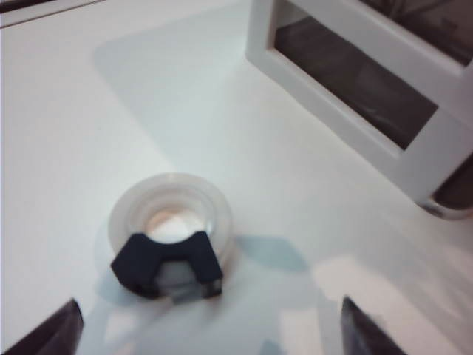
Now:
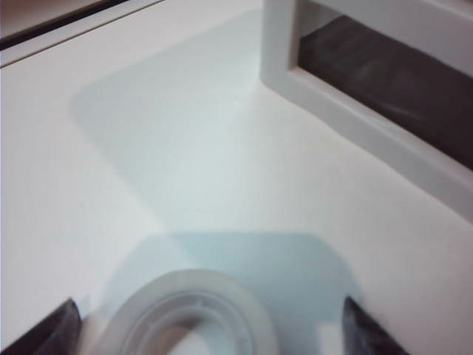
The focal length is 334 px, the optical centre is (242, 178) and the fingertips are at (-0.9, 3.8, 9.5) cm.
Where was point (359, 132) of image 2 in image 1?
[314, 103]
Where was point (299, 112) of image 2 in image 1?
[272, 84]
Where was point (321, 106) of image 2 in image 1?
[288, 81]
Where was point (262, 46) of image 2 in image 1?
[248, 29]
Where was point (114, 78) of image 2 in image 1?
[123, 41]
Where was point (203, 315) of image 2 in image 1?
[184, 203]
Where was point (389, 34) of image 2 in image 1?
[340, 34]
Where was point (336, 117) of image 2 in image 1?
[299, 90]
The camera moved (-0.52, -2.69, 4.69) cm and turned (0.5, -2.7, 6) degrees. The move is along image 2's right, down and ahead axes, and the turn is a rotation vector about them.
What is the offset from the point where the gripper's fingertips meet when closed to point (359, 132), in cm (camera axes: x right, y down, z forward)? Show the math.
In image 1: (314, 103)
Lens distortion: small
Without the rotation = (314, 103) rotated by (-0.5, 2.7, -6) degrees = (322, 97)
Parallax in x = 322 - 359 = -37 px
Pixels from centre = 322 - 242 = 80 px
Depth = (focal length · move right - pixels from centre · move ahead) / parallax = (334 · (-0.52) - 80 · 4.69) / (-37) = (-173.68 - 375.2) / (-37) = -548.88 / (-37) = 14.8 cm
Right of the camera = (x - centre x) · depth / focal length = (359 - 242) · 14.8 / 334 = 5.2 cm
Down from the camera = (y - centre y) · depth / focal length = (132 - 178) · 14.8 / 334 = -2.0 cm
From the fingertips = (right, down, depth) - fingertips = (5.2, -2.0, 14.8) - (-0.9, 3.8, 9.5) = (6.1, -5.8, 5.3) cm
Is that point where the fingertips would close? no
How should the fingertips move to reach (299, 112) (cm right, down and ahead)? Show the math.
In image 1: (272, 84)
Lens distortion: small
Without the rotation = (272, 84) rotated by (-0.5, 2.7, -6) degrees = (278, 83)
Parallax in y = 83 - 112 = -29 px
Pixels from centre = 83 - 178 = -95 px
Depth = (focal length · move down - pixels from centre · move ahead) / parallax = (334 · (-2.69) - (-95) · 4.69) / (-29) = (-898.46 - (-445.55)) / (-29) = -452.91 / (-29) = 15.6 cm
Right of the camera = (x - centre x) · depth / focal length = (299 - 242) · 15.6 / 334 = 2.7 cm
Down from the camera = (y - centre y) · depth / focal length = (112 - 178) · 15.6 / 334 = -3.1 cm
From the fingertips = (right, down, depth) - fingertips = (2.7, -3.1, 15.6) - (-0.9, 3.8, 9.5) = (3.6, -6.9, 6.1) cm
Is that point where the fingertips would close? no
